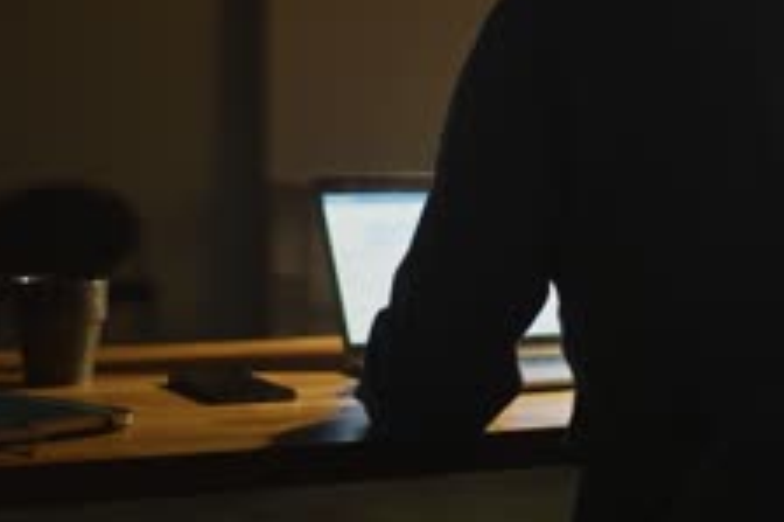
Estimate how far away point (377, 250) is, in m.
2.375
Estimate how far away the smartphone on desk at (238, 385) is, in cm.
208.2
